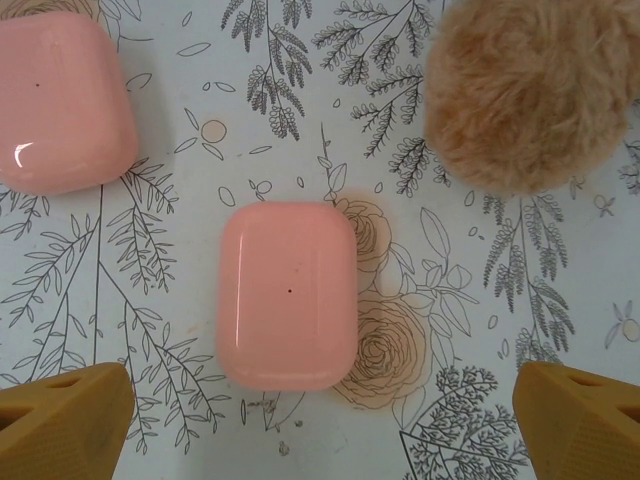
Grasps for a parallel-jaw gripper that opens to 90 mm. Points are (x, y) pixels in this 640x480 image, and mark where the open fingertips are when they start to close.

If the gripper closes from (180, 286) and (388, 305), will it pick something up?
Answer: Yes

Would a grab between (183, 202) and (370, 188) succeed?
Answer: No

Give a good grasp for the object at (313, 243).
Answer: [[185, 293], [383, 295]]

